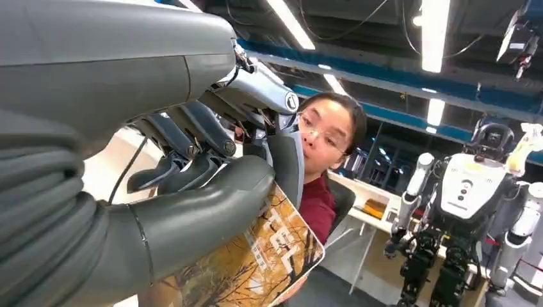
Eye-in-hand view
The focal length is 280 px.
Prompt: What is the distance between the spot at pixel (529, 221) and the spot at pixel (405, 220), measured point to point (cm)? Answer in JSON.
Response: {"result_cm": 59.1}

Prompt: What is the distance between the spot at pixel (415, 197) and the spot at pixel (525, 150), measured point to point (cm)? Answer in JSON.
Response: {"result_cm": 59.9}

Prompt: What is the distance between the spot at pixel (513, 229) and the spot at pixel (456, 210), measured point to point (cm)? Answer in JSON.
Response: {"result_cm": 24.9}

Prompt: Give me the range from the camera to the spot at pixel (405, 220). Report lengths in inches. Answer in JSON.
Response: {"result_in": 68.3}

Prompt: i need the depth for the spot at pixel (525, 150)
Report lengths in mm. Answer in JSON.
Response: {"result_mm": 1404}

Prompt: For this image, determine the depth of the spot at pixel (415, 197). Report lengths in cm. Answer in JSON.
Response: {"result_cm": 172.1}

